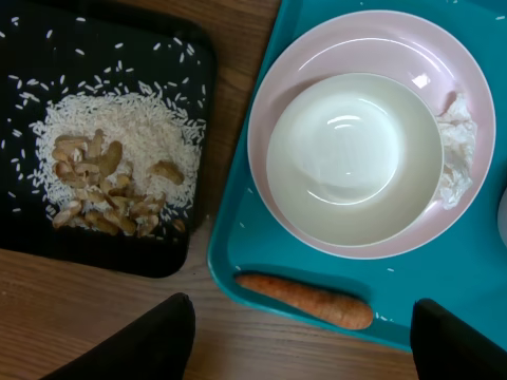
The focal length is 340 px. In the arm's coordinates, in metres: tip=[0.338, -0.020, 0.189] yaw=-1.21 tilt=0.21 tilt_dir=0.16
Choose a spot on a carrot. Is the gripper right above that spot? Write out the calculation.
Carrot: at (339, 309)
Where the gripper would land: (293, 176)
Gap right in the image ≈ 0.039 m
Gap up in the image ≈ -0.114 m
Image right, in the arm's axes = (cos(yaw), sin(yaw)) = (cos(-1.21), sin(-1.21)) = (0.353, -0.936)
Image up, in the arm's axes = (-sin(yaw), cos(yaw)) = (0.936, 0.353)
Move = gap right × image right + gap up × image up = 0.039 × (0.353, -0.936) + (-0.114) × (0.936, 0.353) = (-0.093, -0.077) m
Goal = tip + move = (0.338, -0.020) + (-0.093, -0.077) = (0.245, -0.097) m
Length of the move = √((-0.093)² + (-0.077)²) = 0.121 m
Lined up (within 0.02 m)? 0.121 ≥ 0.02, so no
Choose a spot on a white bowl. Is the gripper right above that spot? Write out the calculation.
White bowl: at (356, 151)
Where the gripper would land: (293, 176)
Gap right in the image ≈ 0.050 m
Gap up in the image ≈ 0.019 m
Image right, in the arm's axes = (cos(yaw), sin(yaw)) = (cos(-1.21), sin(-1.21)) = (0.353, -0.936)
Image up, in the arm's axes = (-sin(yaw), cos(yaw)) = (0.936, 0.353)
Move = gap right × image right + gap up × image up = 0.050 × (0.353, -0.936) + 0.019 × (0.936, 0.353) = (0.035, -0.040) m
Goal = tip + move = (0.338, -0.020) + (0.035, -0.040) = (0.373, -0.060) m
Length of the move = √(0.035² + (-0.040)²) = 0.053 m
Lined up (within 0.02 m)? 0.053 ≥ 0.02, so no
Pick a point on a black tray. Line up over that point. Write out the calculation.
Black tray: at (26, 56)
Where the gripper would land: (293, 176)
Gap right in the image ≈ -0.199 m
Gap up in the image ≈ 0.089 m
Image right, in the arm's axes = (cos(yaw), sin(yaw)) = (cos(-1.21), sin(-1.21)) = (0.353, -0.936)
Image up, in the arm's axes = (-sin(yaw), cos(yaw)) = (0.936, 0.353)
Move = gap right × image right + gap up × image up = -0.199 × (0.353, -0.936) + 0.089 × (0.936, 0.353) = (0.013, 0.218) m
Goal = tip + move = (0.338, -0.020) + (0.013, 0.218) = (0.351, 0.198) m
Length of the move = √(0.013² + 0.218²) = 0.218 m
Lined up before the move (within 0.02 m)? 0.218 ≥ 0.02, so no
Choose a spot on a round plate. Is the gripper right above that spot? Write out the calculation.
Round plate: at (389, 43)
Where the gripper would land: (293, 176)
Gap right in the image ≈ 0.070 m
Gap up in the image ≈ 0.099 m
Image right, in the arm's axes = (cos(yaw), sin(yaw)) = (cos(-1.21), sin(-1.21)) = (0.353, -0.936)
Image up, in the arm's axes = (-sin(yaw), cos(yaw)) = (0.936, 0.353)
Move = gap right × image right + gap up × image up = 0.070 × (0.353, -0.936) + 0.099 × (0.936, 0.353) = (0.117, -0.031) m
Goal = tip + move = (0.338, -0.020) + (0.117, -0.031) = (0.455, -0.051) m
Length of the move = √(0.117² + (-0.031)²) = 0.121 m
Lined up (within 0.02 m)? 0.121 ≥ 0.02, so no
